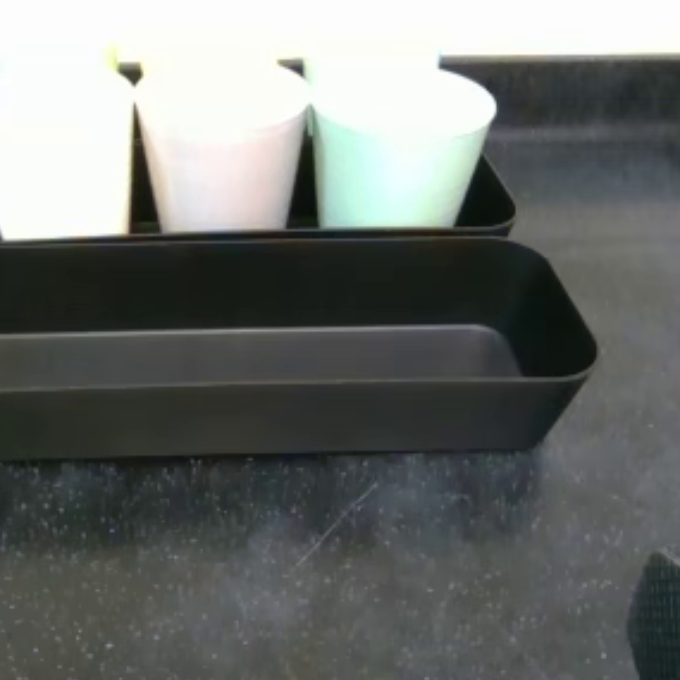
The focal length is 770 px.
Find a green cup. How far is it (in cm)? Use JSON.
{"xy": [413, 156], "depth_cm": 32.5}
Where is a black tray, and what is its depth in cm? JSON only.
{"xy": [53, 351], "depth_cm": 34.4}
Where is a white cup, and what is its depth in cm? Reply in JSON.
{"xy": [46, 125], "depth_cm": 36.0}
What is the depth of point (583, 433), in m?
0.30
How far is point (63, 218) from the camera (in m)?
0.35
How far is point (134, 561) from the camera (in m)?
0.26
